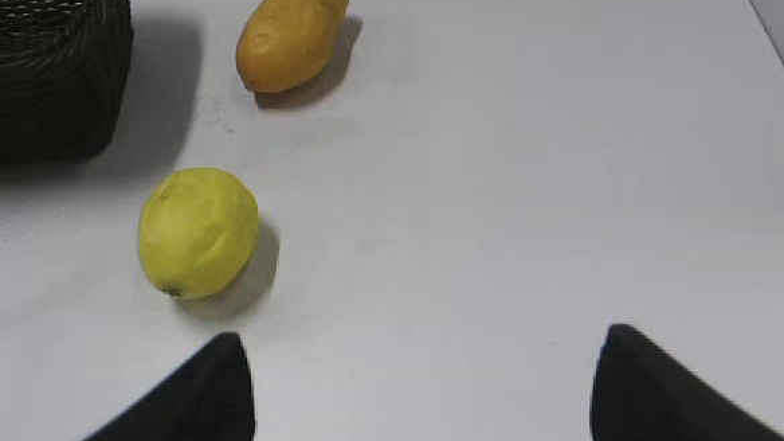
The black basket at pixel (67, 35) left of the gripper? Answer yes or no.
Yes
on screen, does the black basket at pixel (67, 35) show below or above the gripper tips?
Above
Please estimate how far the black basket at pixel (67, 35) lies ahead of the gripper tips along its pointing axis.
31.1 cm
